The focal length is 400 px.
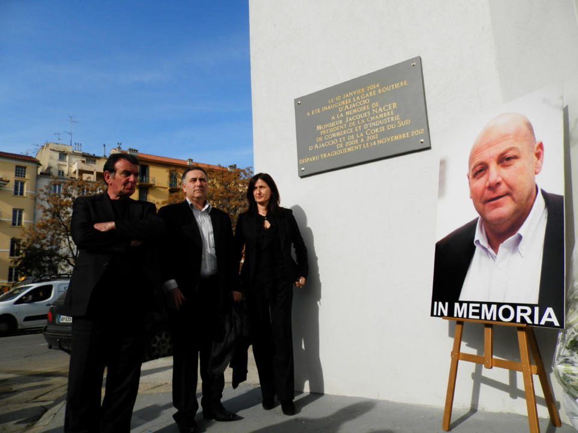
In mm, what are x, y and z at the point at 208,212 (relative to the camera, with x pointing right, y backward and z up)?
(-671, -3361, 33)

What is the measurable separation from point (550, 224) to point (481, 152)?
0.66 meters

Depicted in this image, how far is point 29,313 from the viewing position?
12875mm

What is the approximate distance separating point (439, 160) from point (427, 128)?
28 centimetres

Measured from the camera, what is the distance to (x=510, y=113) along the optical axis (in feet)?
8.33

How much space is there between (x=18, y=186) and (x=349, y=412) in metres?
44.2

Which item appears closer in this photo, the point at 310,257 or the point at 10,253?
the point at 310,257

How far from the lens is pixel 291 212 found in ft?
11.9

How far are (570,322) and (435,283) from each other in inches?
31.8

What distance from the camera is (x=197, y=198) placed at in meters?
3.29

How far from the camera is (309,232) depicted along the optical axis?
3.83m

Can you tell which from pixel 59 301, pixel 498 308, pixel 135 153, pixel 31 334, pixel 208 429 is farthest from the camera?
pixel 135 153

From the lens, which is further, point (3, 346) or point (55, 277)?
point (55, 277)

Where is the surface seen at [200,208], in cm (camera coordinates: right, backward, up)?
(-74, -334, 6)

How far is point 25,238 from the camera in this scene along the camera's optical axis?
34.6 m

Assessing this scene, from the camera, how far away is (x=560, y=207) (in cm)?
220

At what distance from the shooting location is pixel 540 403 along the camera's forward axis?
2545 millimetres

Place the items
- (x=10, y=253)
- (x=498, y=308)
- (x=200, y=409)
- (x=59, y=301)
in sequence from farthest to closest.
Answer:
(x=10, y=253)
(x=59, y=301)
(x=200, y=409)
(x=498, y=308)

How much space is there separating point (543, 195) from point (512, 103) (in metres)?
0.66

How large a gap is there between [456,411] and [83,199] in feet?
9.61

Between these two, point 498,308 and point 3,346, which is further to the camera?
point 3,346

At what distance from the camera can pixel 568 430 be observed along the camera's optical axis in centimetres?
232

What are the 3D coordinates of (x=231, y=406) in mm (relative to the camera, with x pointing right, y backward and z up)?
(-484, -3391, -1604)
